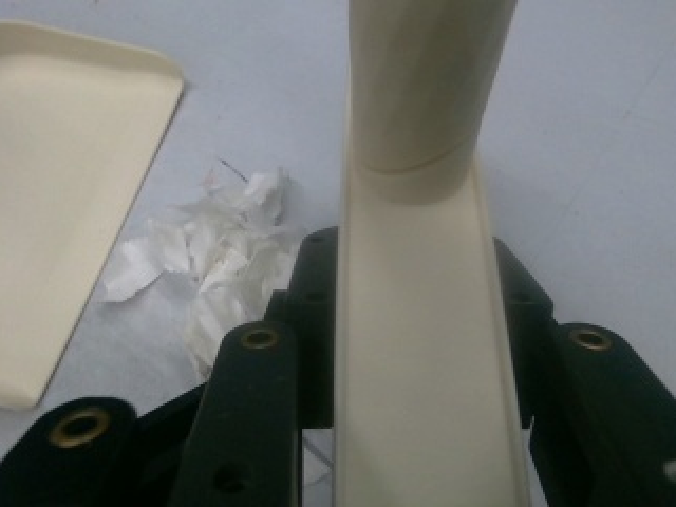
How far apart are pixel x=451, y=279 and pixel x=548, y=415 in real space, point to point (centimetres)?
2.7 centimetres
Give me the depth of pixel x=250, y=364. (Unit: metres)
0.067 metres
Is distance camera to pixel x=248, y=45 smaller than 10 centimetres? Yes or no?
no
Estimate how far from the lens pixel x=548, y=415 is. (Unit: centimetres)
6.8 centimetres
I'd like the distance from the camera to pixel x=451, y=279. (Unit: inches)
3.2 inches
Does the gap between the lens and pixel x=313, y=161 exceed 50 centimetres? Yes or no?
no
